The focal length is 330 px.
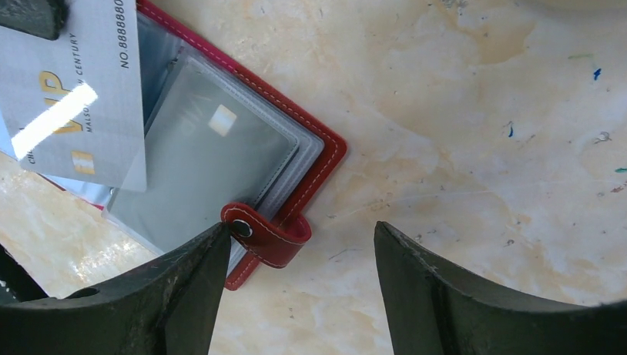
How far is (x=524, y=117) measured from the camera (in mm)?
133

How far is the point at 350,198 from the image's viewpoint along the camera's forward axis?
155 millimetres

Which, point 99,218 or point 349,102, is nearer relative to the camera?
point 349,102

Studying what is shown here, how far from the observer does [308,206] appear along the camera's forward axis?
15.9 cm

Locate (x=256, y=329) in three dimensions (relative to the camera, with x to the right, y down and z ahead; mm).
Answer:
(-34, 89, 193)

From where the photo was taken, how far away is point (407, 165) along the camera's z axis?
0.478 ft

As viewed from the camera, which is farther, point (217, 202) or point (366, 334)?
point (366, 334)

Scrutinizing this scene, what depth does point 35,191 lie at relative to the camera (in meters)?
0.17

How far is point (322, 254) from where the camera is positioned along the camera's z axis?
16.8 centimetres

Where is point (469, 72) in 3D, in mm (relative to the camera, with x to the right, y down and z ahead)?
(60, -41, 129)

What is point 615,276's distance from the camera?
0.507 feet

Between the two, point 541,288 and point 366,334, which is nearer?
point 541,288

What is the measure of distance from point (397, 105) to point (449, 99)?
20 millimetres

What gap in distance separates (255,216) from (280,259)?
2.4cm

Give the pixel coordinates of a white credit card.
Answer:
[77, 88]

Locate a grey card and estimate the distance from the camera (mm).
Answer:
[207,141], 138 mm

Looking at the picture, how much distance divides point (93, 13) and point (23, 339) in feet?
0.34

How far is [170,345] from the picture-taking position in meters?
0.08

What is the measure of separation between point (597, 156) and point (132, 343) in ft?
0.57
